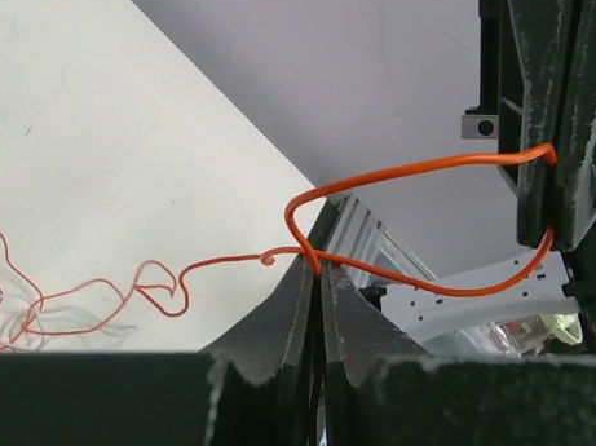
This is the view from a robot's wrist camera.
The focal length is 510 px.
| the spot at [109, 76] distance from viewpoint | 65 cm |
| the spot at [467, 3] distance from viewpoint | 63 cm |
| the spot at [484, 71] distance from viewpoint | 19 cm |
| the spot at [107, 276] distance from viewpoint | 54 cm |
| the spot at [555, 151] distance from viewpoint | 12 cm |
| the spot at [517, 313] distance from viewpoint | 50 cm |
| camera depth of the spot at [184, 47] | 82 cm |
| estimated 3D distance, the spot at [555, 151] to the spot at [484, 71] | 9 cm |
